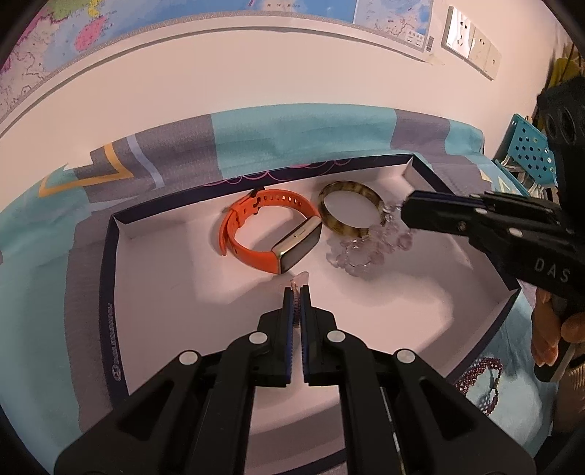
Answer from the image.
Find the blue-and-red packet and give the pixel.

blue-and-red packet not found

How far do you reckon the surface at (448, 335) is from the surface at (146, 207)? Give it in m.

approx. 0.244 metres

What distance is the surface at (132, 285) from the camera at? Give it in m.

approx. 0.127 metres

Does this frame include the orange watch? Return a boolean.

true

